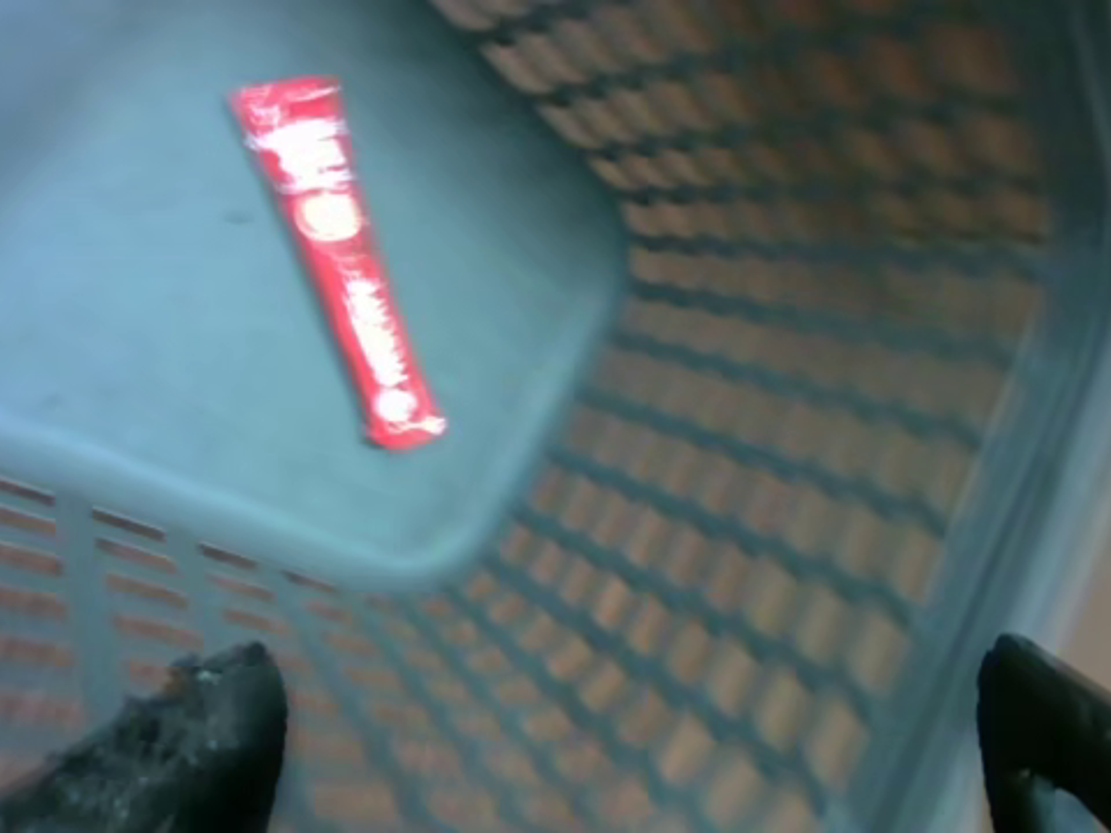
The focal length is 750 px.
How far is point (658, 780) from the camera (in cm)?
27.3
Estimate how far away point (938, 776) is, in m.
0.243
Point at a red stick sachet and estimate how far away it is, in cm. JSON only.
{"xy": [290, 114], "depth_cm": 28.0}
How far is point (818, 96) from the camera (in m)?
0.264
